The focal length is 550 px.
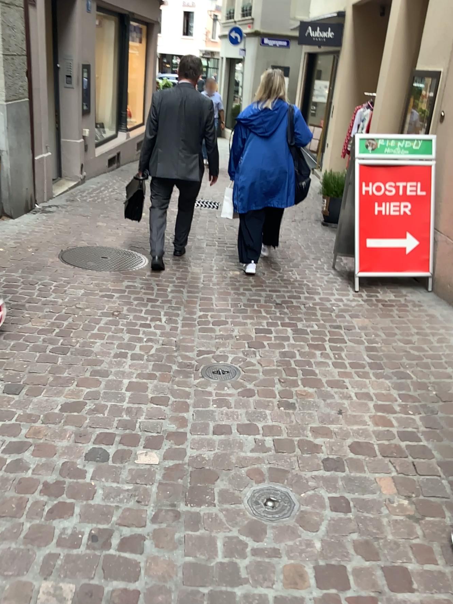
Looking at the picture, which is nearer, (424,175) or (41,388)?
(41,388)

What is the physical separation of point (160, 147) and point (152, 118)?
0.72ft

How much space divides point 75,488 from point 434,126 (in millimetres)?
3822

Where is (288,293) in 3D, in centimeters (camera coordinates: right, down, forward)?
(47, -7, 412)

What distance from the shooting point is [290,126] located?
14.0ft

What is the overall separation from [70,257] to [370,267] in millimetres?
2440

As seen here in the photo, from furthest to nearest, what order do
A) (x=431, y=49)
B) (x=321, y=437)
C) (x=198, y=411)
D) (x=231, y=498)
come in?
1. (x=431, y=49)
2. (x=198, y=411)
3. (x=321, y=437)
4. (x=231, y=498)

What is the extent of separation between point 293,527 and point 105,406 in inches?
40.7

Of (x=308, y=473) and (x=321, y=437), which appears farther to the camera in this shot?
(x=321, y=437)

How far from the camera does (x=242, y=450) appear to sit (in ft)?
7.45

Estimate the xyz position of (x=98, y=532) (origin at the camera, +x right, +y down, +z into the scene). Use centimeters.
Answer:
(-41, 74, 179)

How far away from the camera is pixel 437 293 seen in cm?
424

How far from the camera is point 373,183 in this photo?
4186 mm

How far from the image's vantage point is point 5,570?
1615 millimetres

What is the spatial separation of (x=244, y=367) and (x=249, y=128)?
6.95ft

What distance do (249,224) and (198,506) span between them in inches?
120

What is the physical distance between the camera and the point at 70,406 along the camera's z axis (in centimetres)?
246

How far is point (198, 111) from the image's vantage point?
13.7 ft

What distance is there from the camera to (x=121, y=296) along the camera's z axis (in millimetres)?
3814

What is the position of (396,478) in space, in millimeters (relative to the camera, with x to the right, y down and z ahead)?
(658, 683, 2132)

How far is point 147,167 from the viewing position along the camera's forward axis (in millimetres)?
4309

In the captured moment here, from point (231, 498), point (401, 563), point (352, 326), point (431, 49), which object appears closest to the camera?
point (401, 563)

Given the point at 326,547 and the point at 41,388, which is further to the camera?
the point at 41,388
